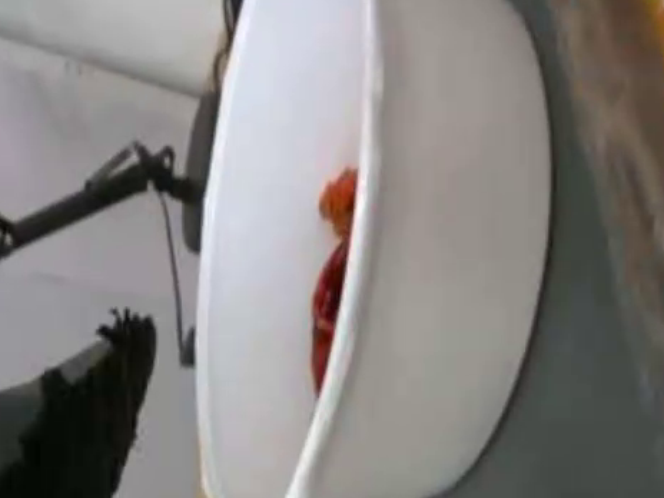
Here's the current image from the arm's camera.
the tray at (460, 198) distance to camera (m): 0.24
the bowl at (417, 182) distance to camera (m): 0.23
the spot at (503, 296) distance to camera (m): 0.25
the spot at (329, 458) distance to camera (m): 0.25
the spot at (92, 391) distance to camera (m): 0.11
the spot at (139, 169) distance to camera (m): 0.81
